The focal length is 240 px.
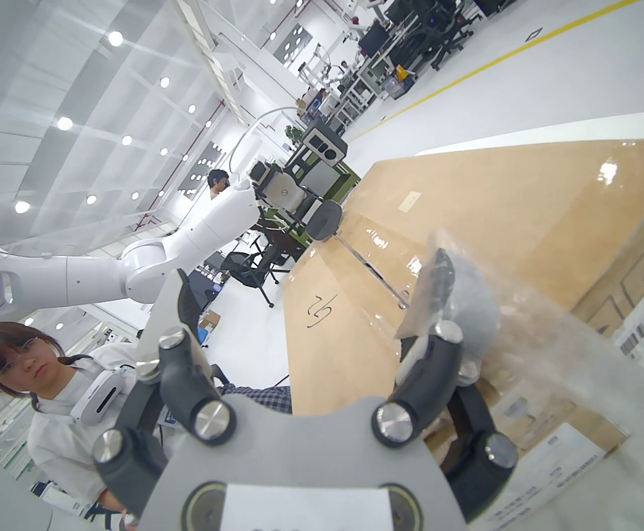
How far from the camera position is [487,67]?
6.778ft

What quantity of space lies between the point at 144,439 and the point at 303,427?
4.4 cm

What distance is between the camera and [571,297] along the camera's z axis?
7.8 cm

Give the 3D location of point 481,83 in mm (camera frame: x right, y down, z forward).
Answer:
(1490, -1541, 1989)

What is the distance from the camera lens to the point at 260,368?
197.4 cm

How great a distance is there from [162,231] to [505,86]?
6803mm

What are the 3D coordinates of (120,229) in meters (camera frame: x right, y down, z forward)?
(-4.758, -0.669, 5.749)

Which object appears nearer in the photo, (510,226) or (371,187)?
(510,226)

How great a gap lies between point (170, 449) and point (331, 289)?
0.82m

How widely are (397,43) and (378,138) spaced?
1.45m

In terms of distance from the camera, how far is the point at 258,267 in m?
2.59

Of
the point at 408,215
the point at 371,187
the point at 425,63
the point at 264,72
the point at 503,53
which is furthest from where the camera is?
the point at 264,72

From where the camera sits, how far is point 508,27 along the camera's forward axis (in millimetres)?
2166

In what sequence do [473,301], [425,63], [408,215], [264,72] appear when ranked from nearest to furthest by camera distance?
[473,301], [408,215], [425,63], [264,72]

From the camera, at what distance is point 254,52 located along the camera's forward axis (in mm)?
4959

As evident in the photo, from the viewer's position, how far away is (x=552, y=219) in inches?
3.92

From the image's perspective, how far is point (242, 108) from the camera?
19.163 feet

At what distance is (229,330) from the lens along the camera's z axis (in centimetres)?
340.8

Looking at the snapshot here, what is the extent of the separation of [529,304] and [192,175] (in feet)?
23.10

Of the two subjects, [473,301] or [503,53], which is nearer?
[473,301]

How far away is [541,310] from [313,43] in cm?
705.9

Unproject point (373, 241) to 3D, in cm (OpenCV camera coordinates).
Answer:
(5.5, -1.4, 22.7)

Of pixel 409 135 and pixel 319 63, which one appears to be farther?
pixel 319 63
